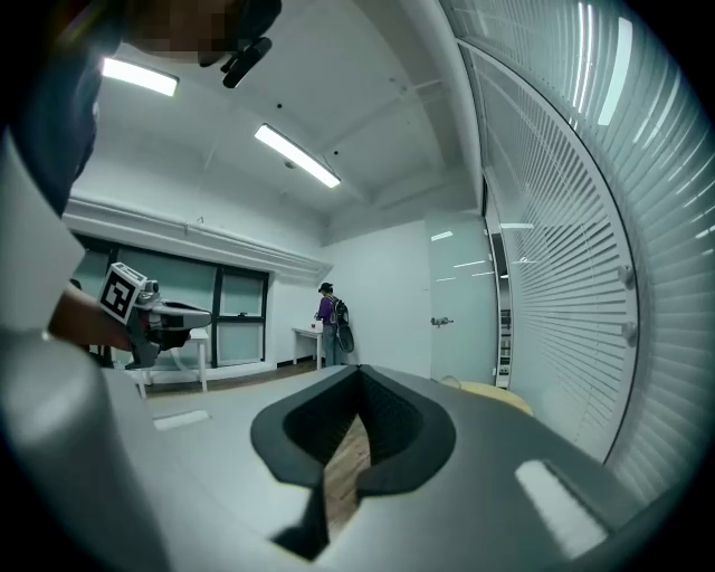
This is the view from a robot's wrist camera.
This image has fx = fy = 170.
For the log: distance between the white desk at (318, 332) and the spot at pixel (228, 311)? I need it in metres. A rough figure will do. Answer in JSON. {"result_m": 1.7}
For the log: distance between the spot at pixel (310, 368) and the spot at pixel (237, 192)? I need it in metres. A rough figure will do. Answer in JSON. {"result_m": 3.5}
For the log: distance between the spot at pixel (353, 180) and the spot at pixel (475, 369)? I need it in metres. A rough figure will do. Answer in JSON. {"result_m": 3.4}
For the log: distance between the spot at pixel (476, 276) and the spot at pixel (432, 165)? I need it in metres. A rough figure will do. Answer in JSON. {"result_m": 1.9}
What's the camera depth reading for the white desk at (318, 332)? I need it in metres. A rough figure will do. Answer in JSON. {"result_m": 2.7}
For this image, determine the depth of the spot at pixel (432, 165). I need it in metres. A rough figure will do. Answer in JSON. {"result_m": 2.3}
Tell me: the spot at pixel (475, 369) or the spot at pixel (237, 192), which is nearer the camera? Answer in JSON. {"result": "spot at pixel (475, 369)"}
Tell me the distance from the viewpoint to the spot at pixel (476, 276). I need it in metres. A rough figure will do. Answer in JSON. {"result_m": 1.8}
